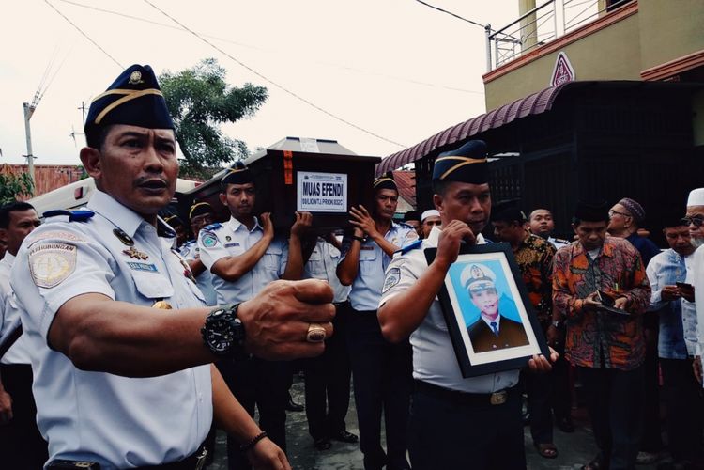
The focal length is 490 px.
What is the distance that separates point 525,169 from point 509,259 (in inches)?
193

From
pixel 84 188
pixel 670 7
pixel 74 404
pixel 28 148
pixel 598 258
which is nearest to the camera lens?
pixel 74 404

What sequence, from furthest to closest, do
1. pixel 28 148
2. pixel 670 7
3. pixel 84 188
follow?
pixel 28 148, pixel 84 188, pixel 670 7

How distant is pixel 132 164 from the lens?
1.37m

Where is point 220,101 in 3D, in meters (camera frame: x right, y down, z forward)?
(-4.99, -5.06, 18.67)

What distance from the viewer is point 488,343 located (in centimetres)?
216

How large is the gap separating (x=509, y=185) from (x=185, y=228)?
4.61 meters

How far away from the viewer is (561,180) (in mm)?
6207

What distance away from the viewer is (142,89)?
1.42 m

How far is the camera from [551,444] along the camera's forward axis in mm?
4012

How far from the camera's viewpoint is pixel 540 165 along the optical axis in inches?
260

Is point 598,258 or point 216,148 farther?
point 216,148

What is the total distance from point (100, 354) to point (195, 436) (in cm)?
59

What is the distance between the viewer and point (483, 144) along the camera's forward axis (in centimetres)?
256

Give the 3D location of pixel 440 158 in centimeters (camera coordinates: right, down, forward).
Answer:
(46, -40, 258)

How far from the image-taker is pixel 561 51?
327 inches

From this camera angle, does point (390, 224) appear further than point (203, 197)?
No

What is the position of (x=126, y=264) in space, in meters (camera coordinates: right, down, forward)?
(-0.59, 0.08, 1.28)

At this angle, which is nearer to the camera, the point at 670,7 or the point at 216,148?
the point at 670,7

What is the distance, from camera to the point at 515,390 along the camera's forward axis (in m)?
2.34

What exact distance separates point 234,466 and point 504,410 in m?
1.83

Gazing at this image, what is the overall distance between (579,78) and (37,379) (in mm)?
8426

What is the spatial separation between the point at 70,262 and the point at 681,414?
13.6 ft
